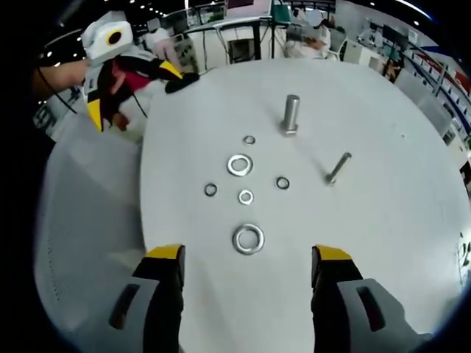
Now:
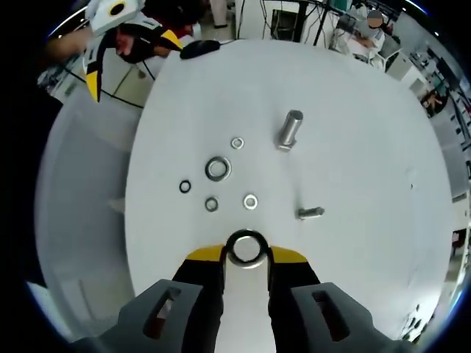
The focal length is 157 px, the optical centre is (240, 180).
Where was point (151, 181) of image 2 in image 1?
[172, 196]
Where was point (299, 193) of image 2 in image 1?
[320, 164]
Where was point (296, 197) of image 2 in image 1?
[318, 168]
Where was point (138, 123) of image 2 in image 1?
[141, 153]
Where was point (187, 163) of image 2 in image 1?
[206, 169]
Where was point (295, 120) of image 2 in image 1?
[294, 101]
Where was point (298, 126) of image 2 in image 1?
[297, 107]
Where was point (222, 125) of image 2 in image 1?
[229, 131]
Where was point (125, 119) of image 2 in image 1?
[128, 150]
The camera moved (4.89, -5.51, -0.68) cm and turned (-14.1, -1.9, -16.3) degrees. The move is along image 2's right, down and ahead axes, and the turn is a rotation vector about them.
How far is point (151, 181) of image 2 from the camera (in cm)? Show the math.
Same point in image 1: (172, 196)
Lens distortion: too large to triangulate
Depth ≈ 20.8 cm
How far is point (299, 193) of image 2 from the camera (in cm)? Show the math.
Same point in image 1: (320, 164)
Lens distortion: too large to triangulate
Depth ≈ 19.8 cm
